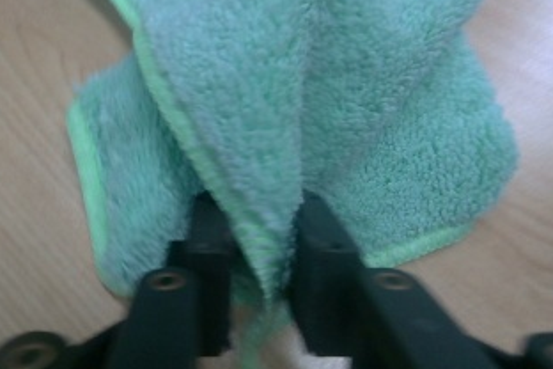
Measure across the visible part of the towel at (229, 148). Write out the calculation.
Real span ≈ 12.7 cm
Edges: (73, 148), (514, 148)
Apparent span = 514 - 73 = 441 px
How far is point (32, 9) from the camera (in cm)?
16.3
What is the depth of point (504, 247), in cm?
12.0
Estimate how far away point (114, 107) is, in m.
0.120
